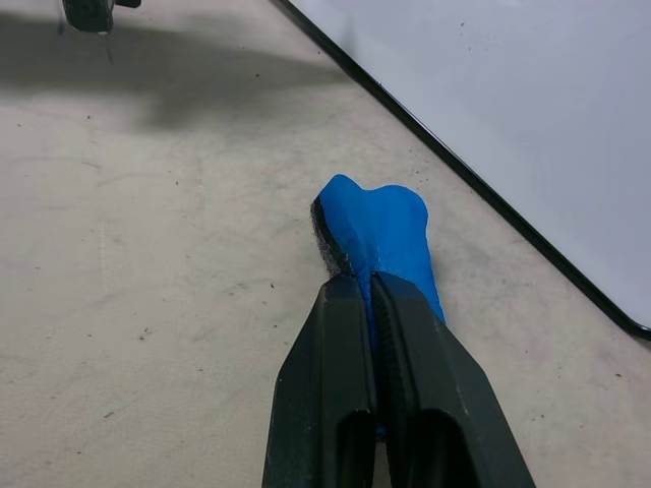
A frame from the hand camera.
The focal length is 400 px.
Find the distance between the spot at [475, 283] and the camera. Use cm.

14 cm

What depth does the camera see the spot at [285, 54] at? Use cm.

22 cm

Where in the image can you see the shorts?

I don't see any shorts in this image.

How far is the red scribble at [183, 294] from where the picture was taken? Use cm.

There isn't a red scribble in this view.

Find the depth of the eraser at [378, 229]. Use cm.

11 cm

